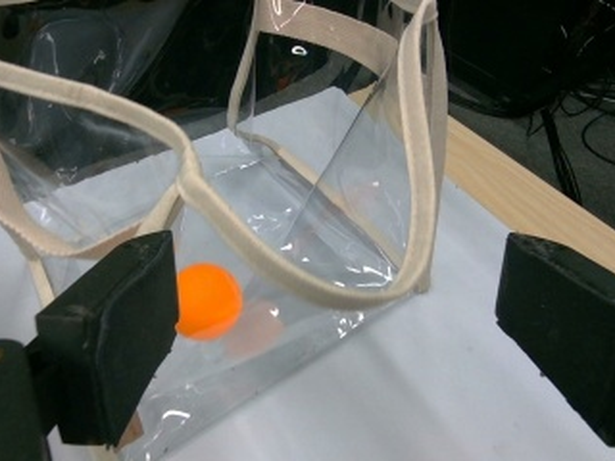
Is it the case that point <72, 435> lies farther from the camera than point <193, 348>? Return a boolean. False
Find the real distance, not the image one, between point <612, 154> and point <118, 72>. About 1.569m.
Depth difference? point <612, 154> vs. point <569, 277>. About 1.289m.
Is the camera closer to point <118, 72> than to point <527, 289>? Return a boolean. False
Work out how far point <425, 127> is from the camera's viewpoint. About 0.167m.
